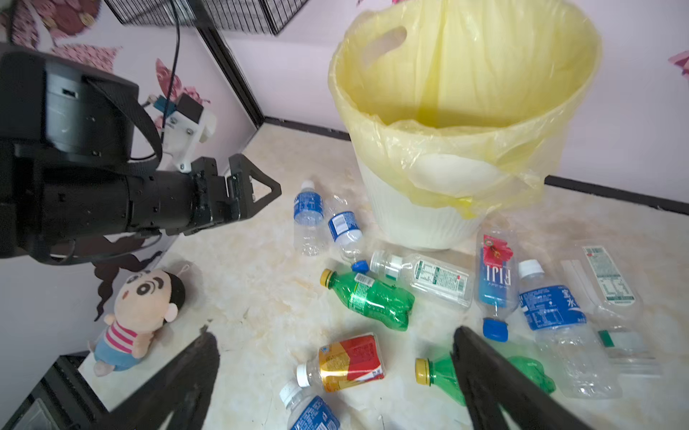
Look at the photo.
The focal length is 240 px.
As for the spot at [205, 129] and the spot at [325, 369], the farther away is the spot at [325, 369].
For the spot at [406, 206] versus the spot at [467, 372], closer to the camera is the spot at [467, 372].
Comparing the spot at [571, 243] and the spot at [603, 372], the smaller distance from the camera belongs to the spot at [603, 372].
The straight-line distance between the spot at [512, 99] and the spot at [603, 372] is 34.5 cm.
